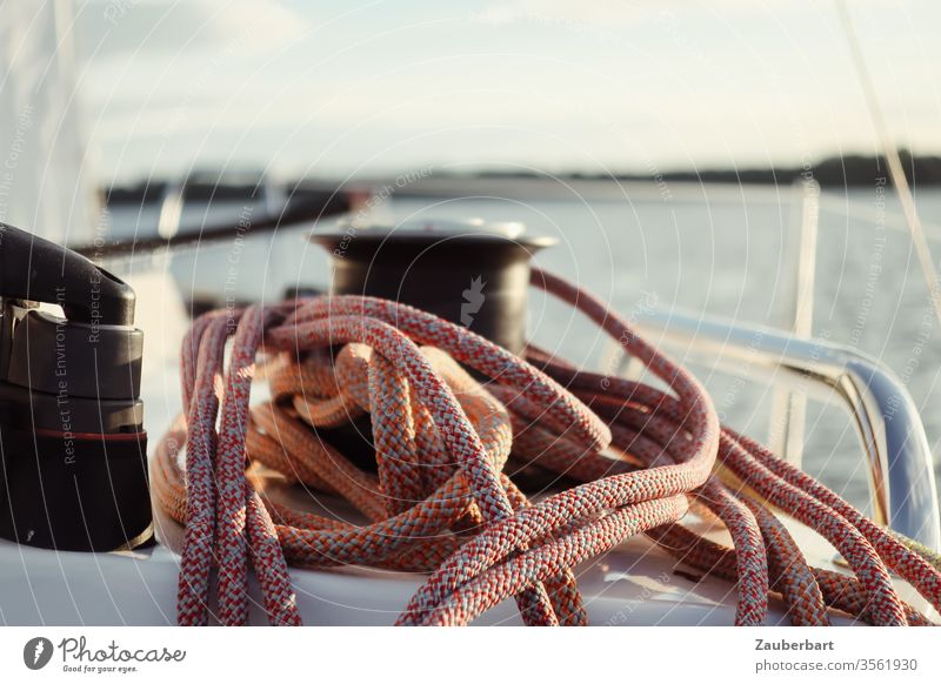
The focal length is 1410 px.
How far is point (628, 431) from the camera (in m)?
0.689
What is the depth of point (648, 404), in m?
0.699
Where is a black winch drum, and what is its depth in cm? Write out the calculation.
Position in the image: (433, 283)
Edge pixels: (318, 431), (553, 239)
Size in the image = sqrt((553 - 318)**2 + (431 - 239)**2) = 303 px
Actual size ~ 15.0 cm
Depth = focal length * actual size / size in the image = 1410 * 15.0 / 303 = 69.8 cm
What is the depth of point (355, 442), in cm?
67.6
